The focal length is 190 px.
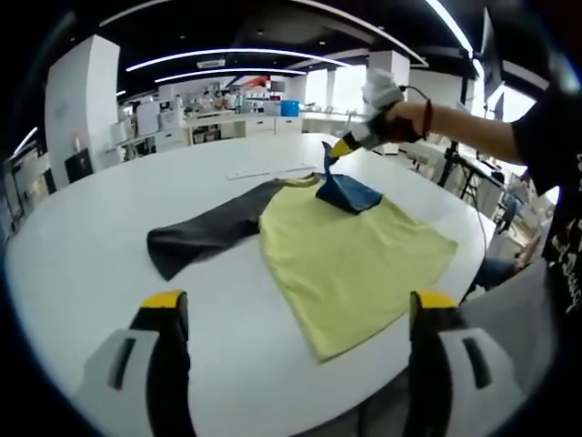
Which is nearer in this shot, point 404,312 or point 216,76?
point 404,312

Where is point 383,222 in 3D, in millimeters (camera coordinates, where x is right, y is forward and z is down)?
(182, 383, 15)

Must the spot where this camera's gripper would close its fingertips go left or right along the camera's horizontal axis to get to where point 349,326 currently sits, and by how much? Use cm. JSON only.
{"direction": "right", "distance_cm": 6.4}

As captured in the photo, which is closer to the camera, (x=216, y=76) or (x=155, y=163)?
(x=155, y=163)

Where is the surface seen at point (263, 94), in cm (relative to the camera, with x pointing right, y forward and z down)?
(-107.9, 506.1, -376.6)

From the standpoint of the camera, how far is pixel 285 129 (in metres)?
2.424

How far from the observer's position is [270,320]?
20.4cm

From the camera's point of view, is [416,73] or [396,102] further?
[416,73]

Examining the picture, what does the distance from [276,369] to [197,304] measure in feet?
0.423

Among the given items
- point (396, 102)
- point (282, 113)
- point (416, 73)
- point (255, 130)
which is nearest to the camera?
point (396, 102)

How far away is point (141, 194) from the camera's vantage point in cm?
44.3

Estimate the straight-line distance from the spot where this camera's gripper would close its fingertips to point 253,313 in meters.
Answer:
0.120

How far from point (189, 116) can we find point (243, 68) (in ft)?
7.871

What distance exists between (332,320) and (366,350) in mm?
57

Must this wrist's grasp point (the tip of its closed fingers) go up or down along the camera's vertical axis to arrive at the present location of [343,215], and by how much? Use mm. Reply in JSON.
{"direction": "up", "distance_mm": 51}

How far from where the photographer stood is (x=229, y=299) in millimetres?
222

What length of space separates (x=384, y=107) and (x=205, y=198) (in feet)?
1.432

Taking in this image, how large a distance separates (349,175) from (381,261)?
38.1cm

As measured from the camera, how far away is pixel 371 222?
38.2 cm

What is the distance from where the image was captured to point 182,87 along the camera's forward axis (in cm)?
434.2

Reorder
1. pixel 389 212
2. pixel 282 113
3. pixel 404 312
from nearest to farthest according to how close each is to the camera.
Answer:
pixel 404 312 < pixel 389 212 < pixel 282 113

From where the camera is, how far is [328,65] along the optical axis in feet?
15.568

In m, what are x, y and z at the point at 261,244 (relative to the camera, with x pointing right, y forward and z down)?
(-0.061, 0.316, 0.048)

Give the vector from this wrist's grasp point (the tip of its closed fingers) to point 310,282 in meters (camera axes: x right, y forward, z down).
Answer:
(0.020, 0.128, 0.041)

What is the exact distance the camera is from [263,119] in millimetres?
2231

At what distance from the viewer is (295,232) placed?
34.4 cm
